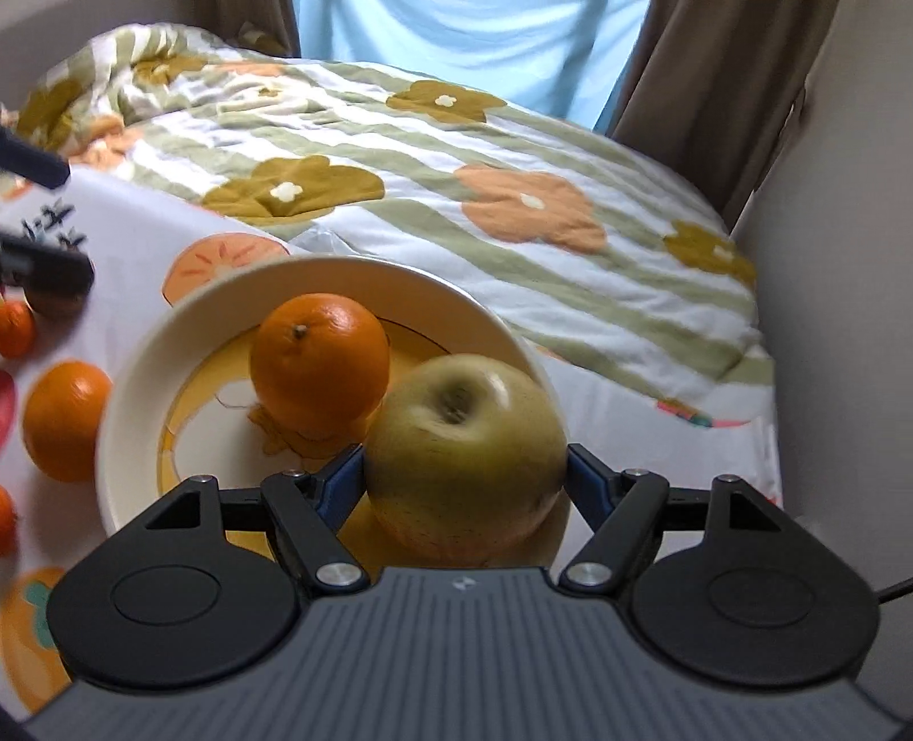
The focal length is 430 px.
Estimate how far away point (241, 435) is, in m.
0.171
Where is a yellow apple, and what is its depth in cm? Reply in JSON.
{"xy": [464, 446], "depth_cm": 11.0}
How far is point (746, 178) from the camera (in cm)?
97.2
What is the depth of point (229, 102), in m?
0.779
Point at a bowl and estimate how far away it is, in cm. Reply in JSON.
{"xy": [194, 346], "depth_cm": 17.9}
